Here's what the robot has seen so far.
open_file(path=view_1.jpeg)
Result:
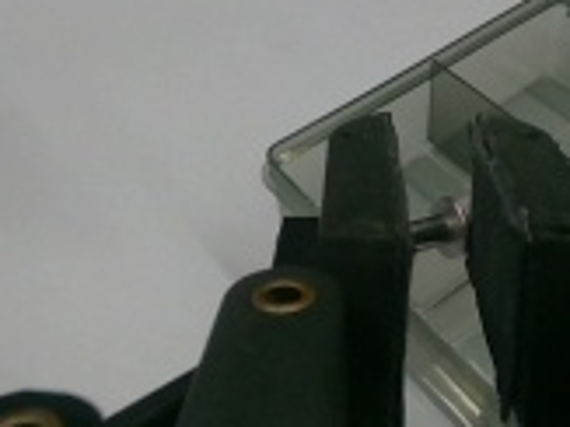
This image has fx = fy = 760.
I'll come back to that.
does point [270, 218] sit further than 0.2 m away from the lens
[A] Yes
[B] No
A
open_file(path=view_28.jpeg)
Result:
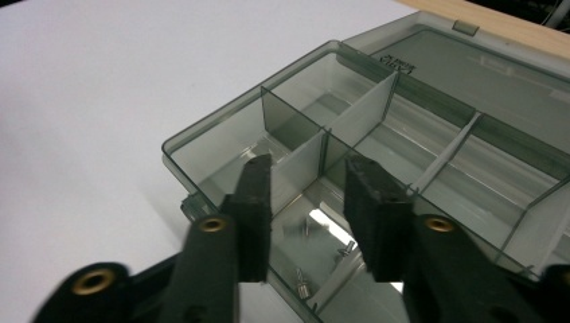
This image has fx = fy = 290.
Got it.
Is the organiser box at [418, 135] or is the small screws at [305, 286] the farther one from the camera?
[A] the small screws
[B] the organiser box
B
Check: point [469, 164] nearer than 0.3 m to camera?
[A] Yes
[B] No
A
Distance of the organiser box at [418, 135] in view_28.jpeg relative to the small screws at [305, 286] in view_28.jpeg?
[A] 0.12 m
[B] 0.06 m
A
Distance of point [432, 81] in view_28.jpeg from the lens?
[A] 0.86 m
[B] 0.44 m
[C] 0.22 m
C
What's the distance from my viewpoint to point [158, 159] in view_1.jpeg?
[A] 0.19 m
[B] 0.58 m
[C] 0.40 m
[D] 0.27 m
D
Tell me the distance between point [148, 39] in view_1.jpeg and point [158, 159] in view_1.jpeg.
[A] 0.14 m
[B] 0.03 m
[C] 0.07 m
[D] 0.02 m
C
